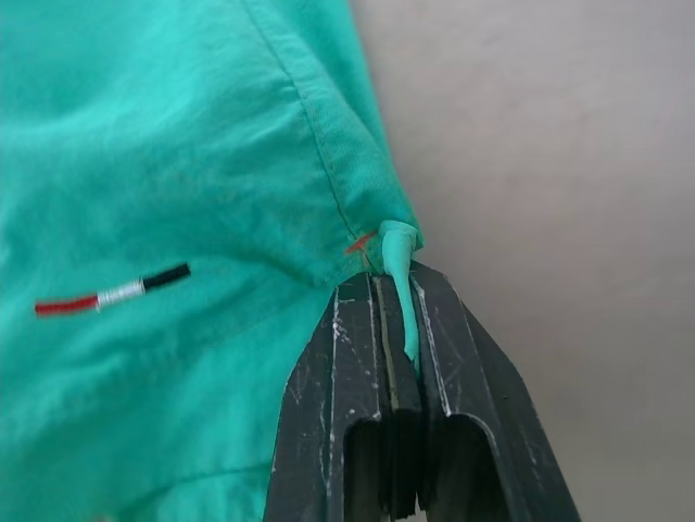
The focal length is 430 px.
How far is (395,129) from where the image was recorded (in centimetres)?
10.9

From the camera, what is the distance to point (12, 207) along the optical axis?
114 millimetres

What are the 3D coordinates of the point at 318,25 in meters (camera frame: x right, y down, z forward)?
(-0.008, -0.059, 0.109)

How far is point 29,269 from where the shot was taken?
115 mm

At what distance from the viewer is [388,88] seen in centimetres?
11.0

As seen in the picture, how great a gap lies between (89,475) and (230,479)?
0.122 ft

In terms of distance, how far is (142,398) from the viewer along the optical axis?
0.105m

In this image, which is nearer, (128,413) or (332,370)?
(332,370)

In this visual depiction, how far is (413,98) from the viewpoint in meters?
0.109

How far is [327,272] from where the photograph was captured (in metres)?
0.098

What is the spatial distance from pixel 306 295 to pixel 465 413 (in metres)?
0.054

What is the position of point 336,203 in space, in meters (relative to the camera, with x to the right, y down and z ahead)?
(-0.003, -0.012, 0.095)

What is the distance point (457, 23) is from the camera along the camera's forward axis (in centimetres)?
11.2

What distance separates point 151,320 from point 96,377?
20 mm

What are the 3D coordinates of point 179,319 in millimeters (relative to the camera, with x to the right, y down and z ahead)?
(-42, 15, 105)

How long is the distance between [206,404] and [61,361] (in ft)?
0.134

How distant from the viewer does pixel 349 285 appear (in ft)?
0.254

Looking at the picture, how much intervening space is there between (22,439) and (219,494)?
5.2cm

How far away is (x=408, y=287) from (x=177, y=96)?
73 millimetres

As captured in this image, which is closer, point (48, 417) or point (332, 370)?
point (332, 370)
